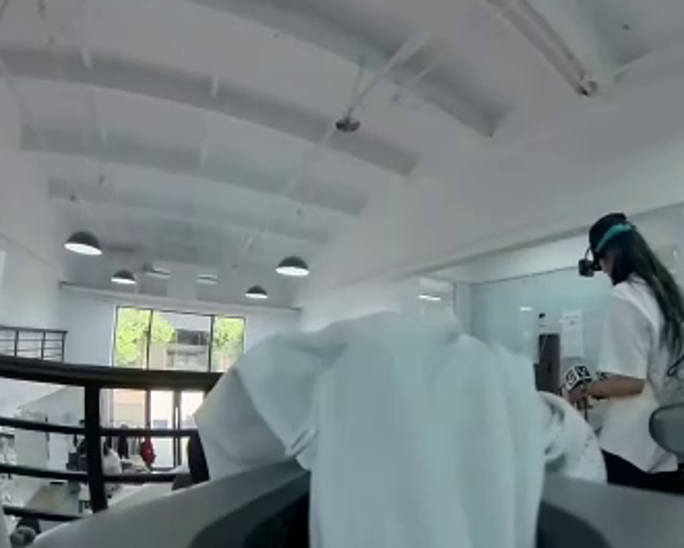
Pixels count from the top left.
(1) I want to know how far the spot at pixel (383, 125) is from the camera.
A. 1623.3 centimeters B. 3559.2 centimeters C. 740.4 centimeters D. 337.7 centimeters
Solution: D. 337.7 centimeters
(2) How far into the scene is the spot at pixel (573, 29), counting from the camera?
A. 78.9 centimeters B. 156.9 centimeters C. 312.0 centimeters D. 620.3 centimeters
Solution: B. 156.9 centimeters
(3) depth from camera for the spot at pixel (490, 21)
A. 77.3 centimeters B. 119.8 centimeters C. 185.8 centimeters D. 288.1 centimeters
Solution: C. 185.8 centimeters
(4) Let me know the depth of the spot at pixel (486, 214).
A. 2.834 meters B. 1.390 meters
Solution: A. 2.834 meters
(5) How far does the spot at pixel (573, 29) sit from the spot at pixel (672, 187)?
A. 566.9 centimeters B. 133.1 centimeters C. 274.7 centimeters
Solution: B. 133.1 centimeters
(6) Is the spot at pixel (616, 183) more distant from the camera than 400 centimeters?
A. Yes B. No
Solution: B. No
